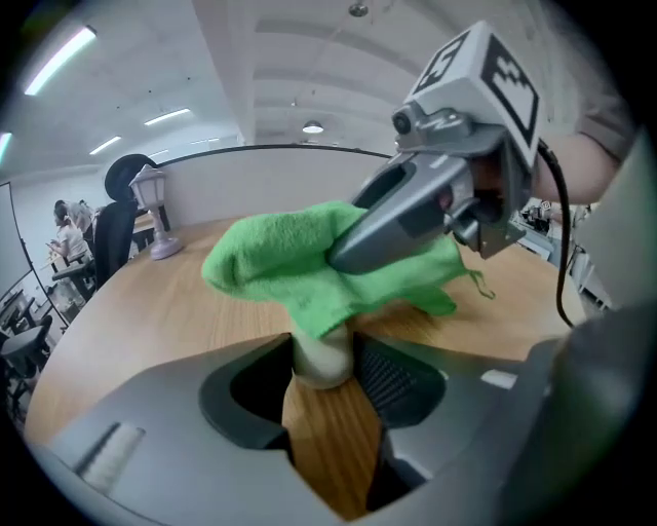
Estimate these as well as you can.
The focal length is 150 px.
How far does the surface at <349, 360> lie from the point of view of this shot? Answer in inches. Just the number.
2.8
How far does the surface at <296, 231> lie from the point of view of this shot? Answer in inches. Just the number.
3.8
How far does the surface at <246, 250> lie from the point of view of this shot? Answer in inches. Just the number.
3.2
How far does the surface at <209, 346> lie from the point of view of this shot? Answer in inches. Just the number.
4.1
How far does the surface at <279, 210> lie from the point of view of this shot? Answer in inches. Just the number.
22.4
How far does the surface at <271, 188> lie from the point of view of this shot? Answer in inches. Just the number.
20.5
